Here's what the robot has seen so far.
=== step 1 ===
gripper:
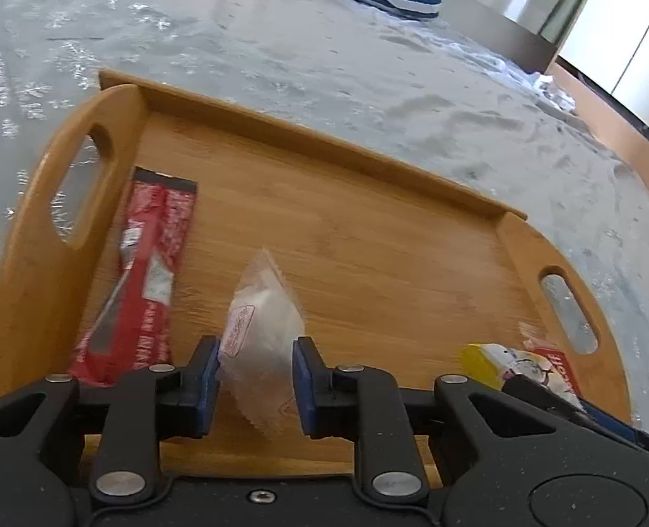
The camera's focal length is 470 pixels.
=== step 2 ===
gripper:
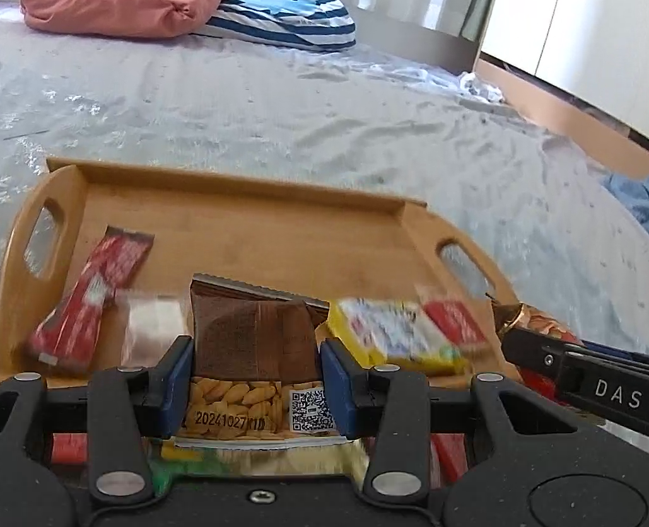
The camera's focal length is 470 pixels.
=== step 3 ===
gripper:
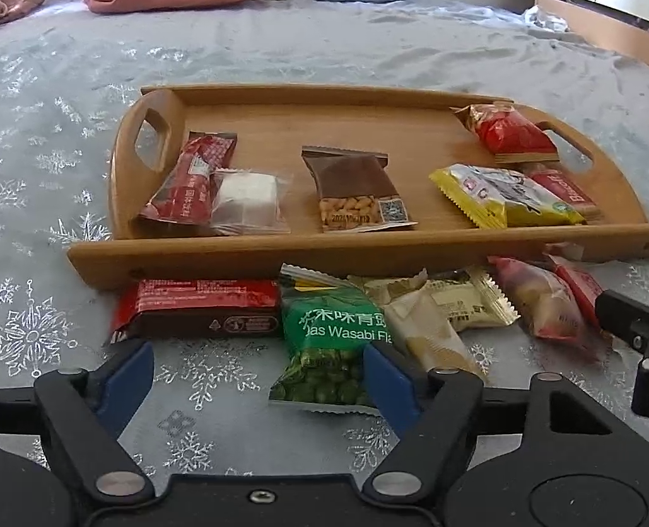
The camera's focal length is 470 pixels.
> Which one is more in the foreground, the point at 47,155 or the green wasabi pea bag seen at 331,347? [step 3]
The green wasabi pea bag seen at 331,347
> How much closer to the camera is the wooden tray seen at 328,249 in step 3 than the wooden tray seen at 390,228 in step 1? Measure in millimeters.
99 millimeters
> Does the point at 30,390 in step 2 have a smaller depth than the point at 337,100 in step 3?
Yes
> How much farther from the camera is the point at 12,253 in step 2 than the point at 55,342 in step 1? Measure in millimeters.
81 millimeters
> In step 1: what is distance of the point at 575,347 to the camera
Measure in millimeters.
299 millimeters
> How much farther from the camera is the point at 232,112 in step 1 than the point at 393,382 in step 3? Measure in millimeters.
188 millimeters
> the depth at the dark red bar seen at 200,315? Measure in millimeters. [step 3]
185 millimeters
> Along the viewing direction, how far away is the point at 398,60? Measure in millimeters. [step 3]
607 millimeters
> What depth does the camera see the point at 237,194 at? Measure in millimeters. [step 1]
267 millimeters
